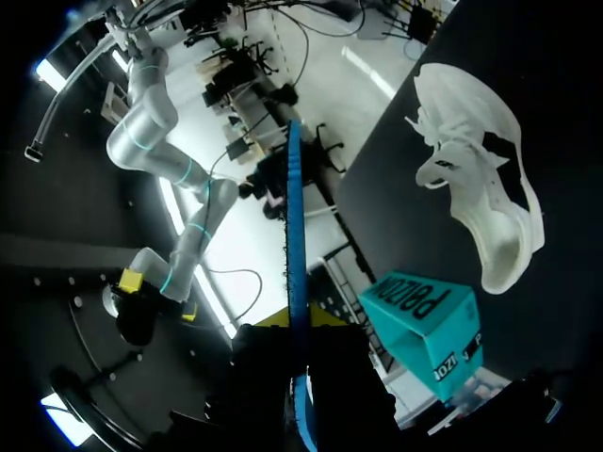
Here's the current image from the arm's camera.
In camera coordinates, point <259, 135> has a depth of 10.7 ft.
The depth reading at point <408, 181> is 1.2 ft.
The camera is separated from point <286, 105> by 9.0 ft.
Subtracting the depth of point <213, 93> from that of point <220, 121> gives 2.5 ft.
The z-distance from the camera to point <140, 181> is 9.2 ft.
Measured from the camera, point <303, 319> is 0.3 ft away.
